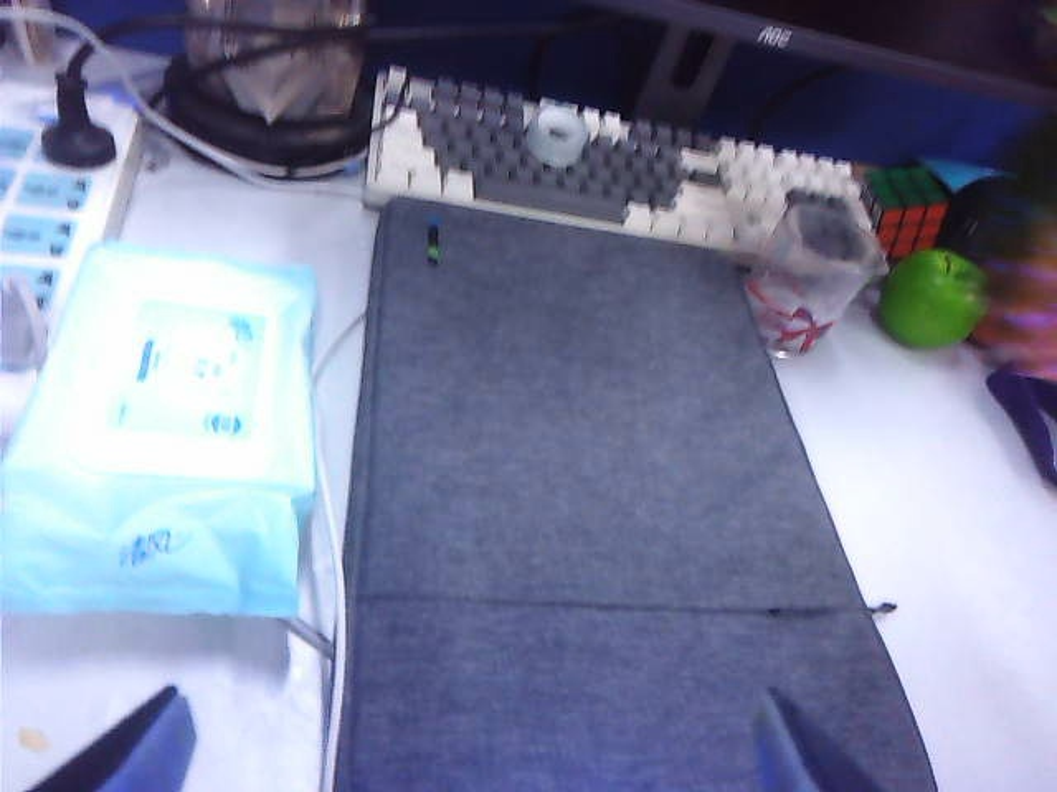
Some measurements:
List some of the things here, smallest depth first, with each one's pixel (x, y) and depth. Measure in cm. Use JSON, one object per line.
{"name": "light blue wipes package", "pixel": [161, 456], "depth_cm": 31.7}
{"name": "white tape roll", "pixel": [22, 324], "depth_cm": 33.2}
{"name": "dark gray fabric mat", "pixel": [590, 530], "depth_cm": 39.0}
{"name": "white power strip", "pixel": [50, 215], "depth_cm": 41.7}
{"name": "black power plug", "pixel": [73, 141], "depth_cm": 44.7}
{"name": "clear plastic cup", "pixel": [816, 259], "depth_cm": 52.9}
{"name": "black computer monitor", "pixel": [988, 47], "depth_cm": 57.0}
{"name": "gray and white keyboard", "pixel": [446, 141], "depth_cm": 57.5}
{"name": "white tape roll", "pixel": [557, 136], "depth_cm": 60.2}
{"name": "green apple", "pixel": [935, 297], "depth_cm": 60.3}
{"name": "Rubik's cube", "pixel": [907, 207], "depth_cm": 66.7}

